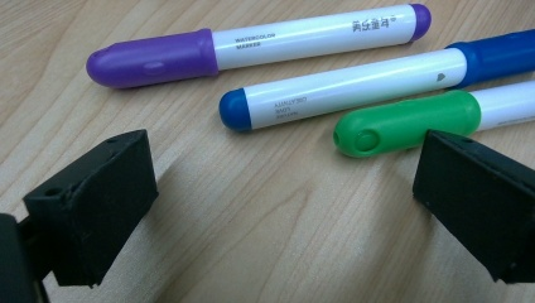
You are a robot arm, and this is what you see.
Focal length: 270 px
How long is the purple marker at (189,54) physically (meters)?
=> 0.13 m.
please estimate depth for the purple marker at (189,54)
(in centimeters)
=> 10 cm.
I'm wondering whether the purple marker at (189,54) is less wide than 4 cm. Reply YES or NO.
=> YES.
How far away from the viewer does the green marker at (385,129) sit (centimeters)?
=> 9 cm.
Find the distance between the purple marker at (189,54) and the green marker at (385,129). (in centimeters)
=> 7 cm.
